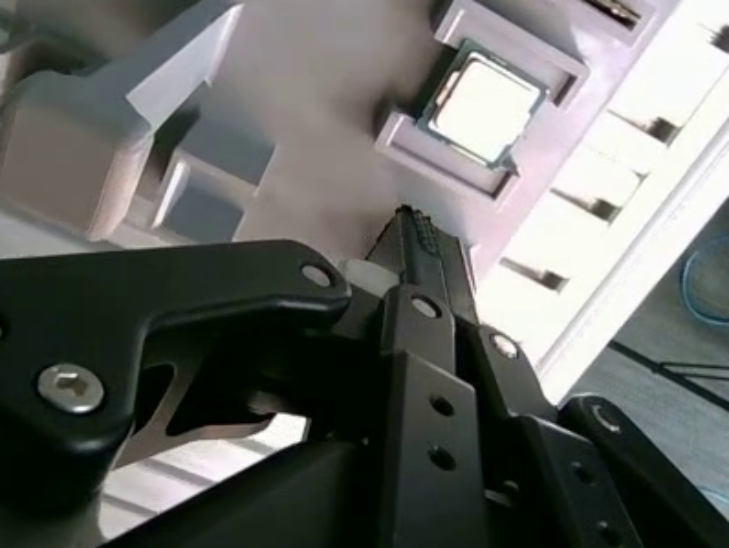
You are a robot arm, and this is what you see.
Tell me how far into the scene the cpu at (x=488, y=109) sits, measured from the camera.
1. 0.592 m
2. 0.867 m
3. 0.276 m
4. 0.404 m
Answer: 3
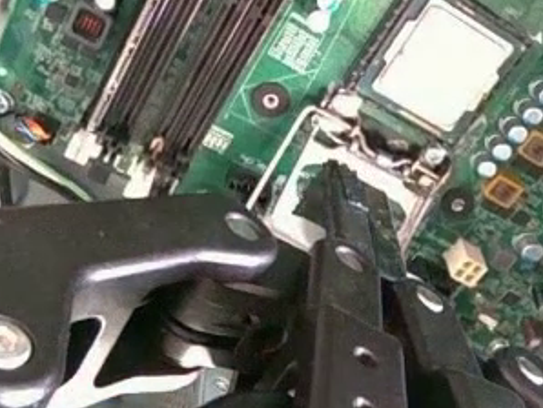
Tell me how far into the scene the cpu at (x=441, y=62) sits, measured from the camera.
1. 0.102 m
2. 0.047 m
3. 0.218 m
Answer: 3
